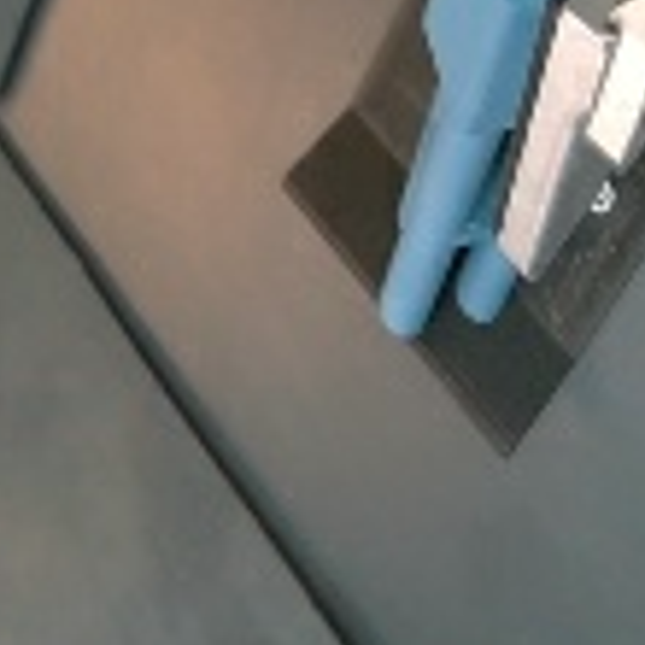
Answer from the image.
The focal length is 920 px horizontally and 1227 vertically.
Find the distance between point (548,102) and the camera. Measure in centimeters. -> 11.2 centimeters
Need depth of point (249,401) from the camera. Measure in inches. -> 17.6 inches
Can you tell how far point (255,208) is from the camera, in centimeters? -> 42.6 centimeters
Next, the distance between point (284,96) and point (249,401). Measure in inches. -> 4.4 inches
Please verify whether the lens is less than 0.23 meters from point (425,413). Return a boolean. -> false
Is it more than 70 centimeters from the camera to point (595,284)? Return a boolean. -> false
